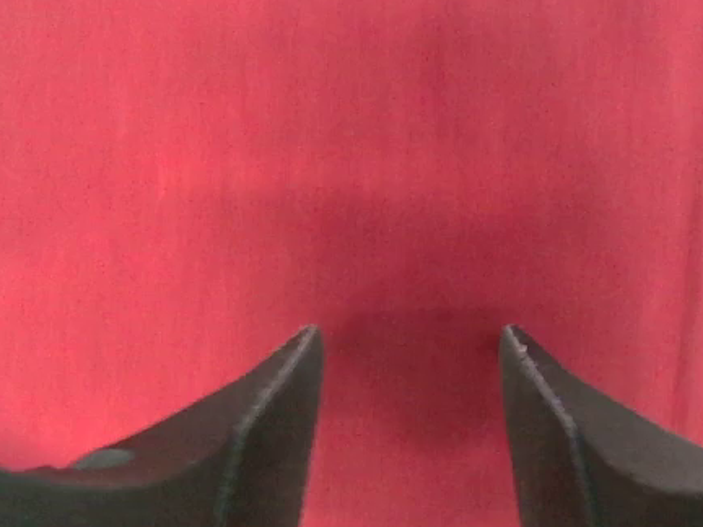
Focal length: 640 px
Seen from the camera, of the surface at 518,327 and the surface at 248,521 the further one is the surface at 518,327.
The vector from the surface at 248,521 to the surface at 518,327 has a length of 75 mm.
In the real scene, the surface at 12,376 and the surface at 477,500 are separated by 131 mm, point to point.
